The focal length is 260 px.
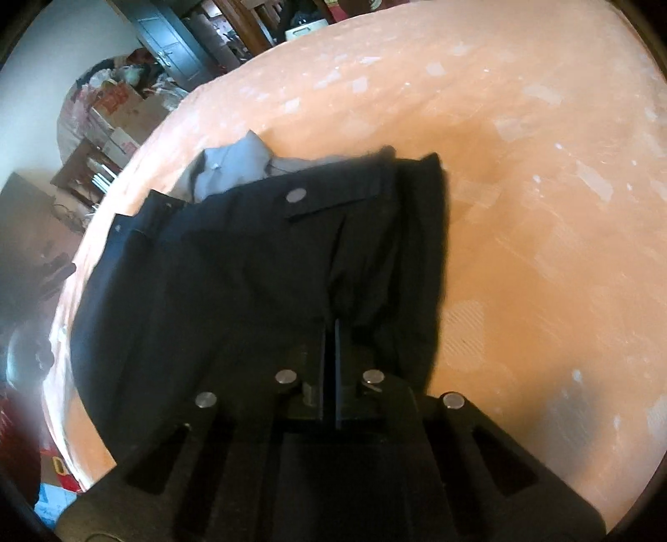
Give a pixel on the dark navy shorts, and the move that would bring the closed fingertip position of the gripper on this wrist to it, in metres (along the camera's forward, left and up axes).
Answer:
(259,267), offset (0.038, 0.051, 0.040)

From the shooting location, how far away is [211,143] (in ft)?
1.158

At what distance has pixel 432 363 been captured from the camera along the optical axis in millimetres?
115

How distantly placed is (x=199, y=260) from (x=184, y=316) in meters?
0.046

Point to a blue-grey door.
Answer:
(175, 45)

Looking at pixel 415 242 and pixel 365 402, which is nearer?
pixel 365 402

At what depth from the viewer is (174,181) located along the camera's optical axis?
13.77 inches

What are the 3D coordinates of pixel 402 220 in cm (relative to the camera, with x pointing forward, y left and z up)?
(14.9, -4.1, 3.1)

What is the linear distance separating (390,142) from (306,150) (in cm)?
8.5

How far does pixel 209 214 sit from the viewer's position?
0.210m

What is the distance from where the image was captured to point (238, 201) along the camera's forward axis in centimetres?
20.6

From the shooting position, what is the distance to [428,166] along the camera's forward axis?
155 millimetres

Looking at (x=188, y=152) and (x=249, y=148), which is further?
(x=188, y=152)

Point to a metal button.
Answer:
(297, 194)

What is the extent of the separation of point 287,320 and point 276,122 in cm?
26.2

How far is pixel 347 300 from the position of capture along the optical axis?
0.441 feet

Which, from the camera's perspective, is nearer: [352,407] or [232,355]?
[352,407]

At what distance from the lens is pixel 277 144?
255 mm

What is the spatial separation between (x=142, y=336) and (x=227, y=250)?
0.367ft

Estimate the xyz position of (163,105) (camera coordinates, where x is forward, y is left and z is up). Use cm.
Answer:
(142.4, 138.8, 136.3)
